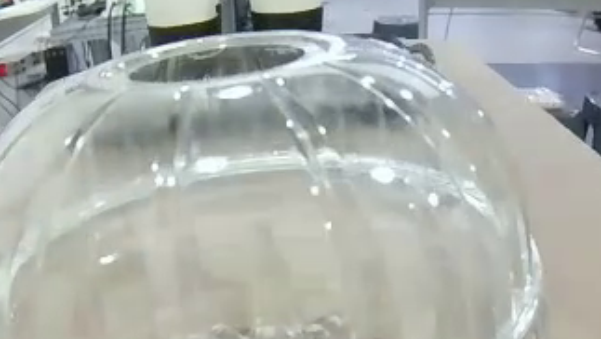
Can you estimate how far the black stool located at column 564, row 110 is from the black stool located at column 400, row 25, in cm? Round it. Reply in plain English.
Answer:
The distance separating the black stool located at column 400, row 25 and the black stool located at column 564, row 110 is roughly 165 cm.
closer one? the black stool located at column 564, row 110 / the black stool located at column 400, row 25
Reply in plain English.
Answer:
Between the black stool located at column 564, row 110 and the black stool located at column 400, row 25, the one more in the foreground is the black stool located at column 564, row 110.
